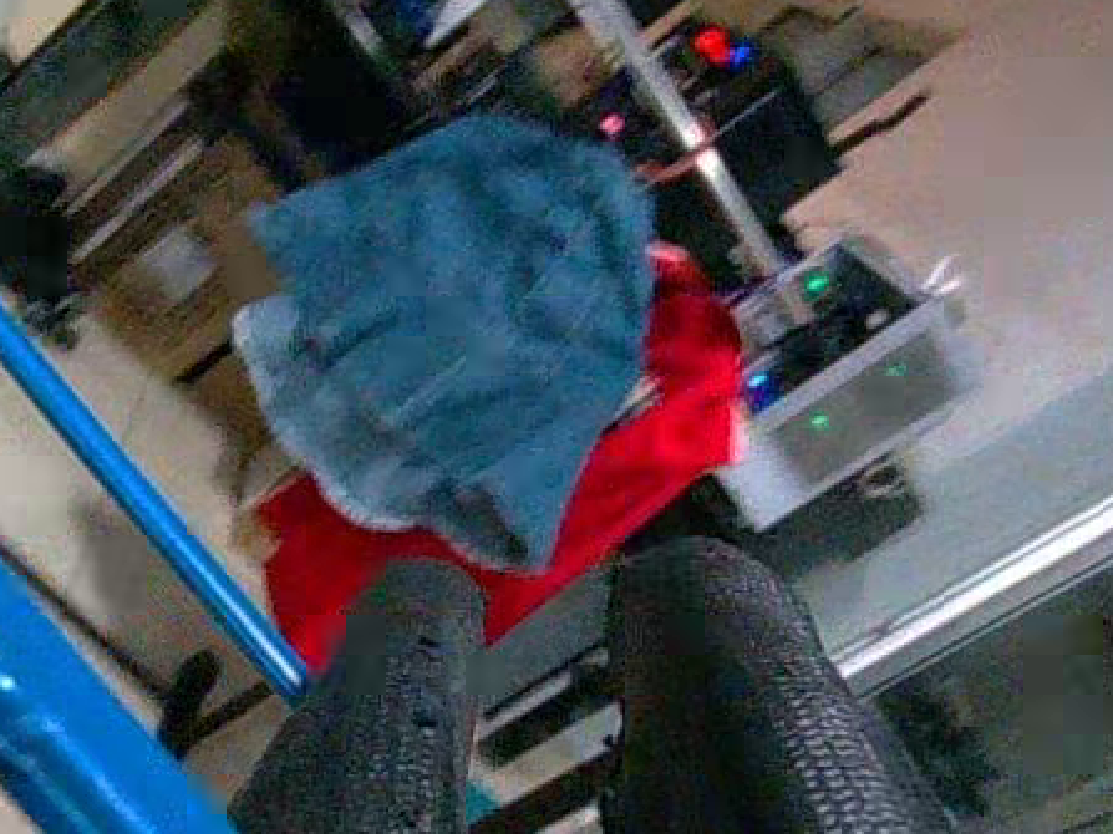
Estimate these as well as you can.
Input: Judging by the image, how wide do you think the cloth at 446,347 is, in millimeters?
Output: It's about 341 mm across.
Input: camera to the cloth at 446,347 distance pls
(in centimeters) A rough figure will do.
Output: It's about 89 cm away.
